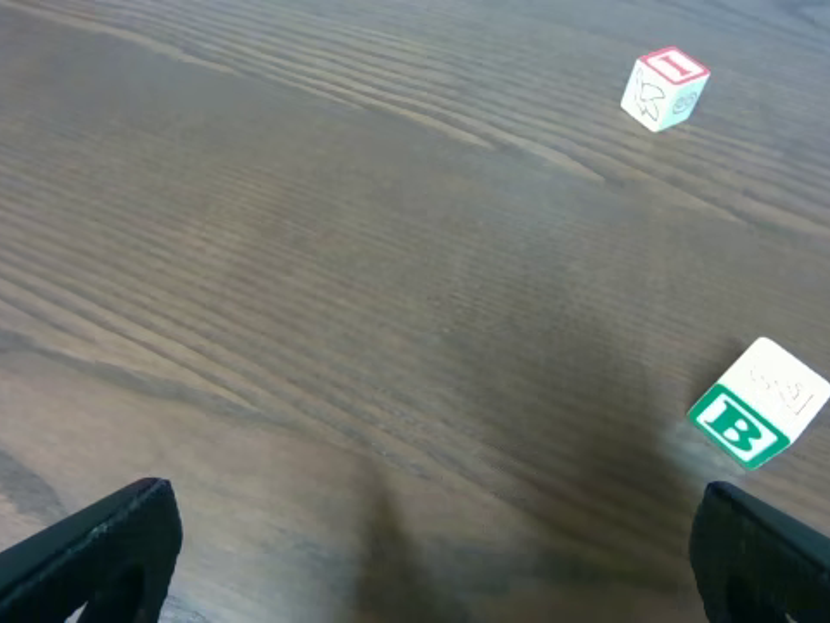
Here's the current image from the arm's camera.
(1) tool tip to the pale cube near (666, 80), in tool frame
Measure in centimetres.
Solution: Right by 13 centimeters, up by 5 centimeters, forward by 25 centimeters.
